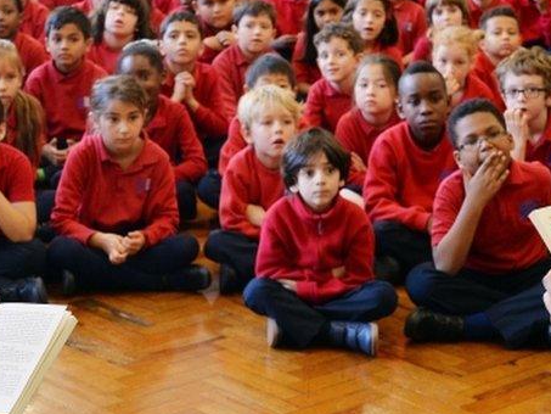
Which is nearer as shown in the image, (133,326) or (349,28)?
(133,326)

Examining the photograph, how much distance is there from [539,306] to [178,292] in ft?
3.54

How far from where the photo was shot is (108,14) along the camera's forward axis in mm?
5637

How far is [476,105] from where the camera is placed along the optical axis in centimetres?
371

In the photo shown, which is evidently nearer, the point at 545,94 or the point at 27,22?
the point at 545,94

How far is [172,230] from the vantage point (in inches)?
163

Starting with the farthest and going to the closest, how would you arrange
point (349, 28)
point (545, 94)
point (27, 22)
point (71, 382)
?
point (27, 22), point (349, 28), point (545, 94), point (71, 382)

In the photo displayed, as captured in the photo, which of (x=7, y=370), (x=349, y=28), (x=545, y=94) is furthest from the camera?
(x=349, y=28)

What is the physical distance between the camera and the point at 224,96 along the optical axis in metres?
5.30

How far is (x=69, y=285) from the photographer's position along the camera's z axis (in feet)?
13.3

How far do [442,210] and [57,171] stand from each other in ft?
5.34

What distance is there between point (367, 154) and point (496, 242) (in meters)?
0.90

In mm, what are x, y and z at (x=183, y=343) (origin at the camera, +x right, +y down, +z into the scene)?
(-236, 350, 3632)

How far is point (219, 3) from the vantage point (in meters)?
6.15

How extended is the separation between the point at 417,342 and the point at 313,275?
32cm

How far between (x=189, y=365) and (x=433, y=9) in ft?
9.23

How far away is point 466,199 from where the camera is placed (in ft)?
11.8

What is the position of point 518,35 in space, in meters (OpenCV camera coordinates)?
(0.97, -0.68, 5.63)

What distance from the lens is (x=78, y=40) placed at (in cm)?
513

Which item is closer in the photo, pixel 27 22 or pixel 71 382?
pixel 71 382

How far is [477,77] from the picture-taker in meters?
5.02

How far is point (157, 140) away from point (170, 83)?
0.52 m

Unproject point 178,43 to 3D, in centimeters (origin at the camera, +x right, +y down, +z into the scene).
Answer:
(-36, -61, 527)
